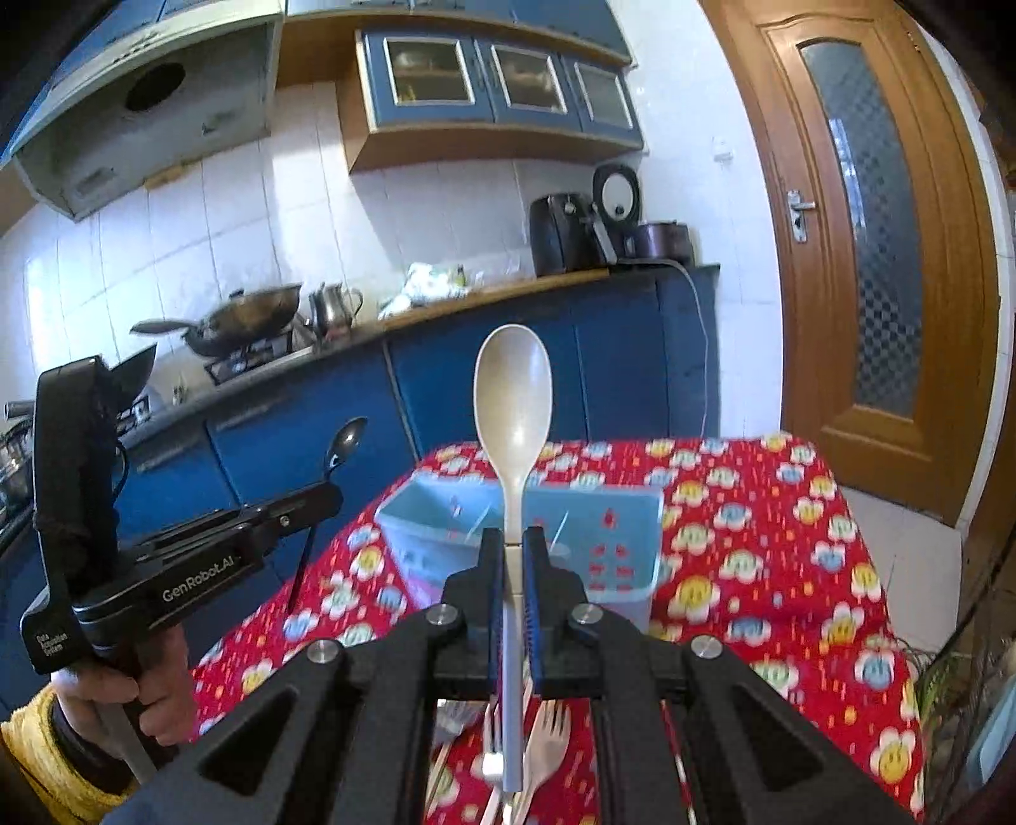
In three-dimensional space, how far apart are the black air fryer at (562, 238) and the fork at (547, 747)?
122.7 centimeters or so.
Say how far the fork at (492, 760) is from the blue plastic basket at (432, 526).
That's roughly 19.1 centimeters.
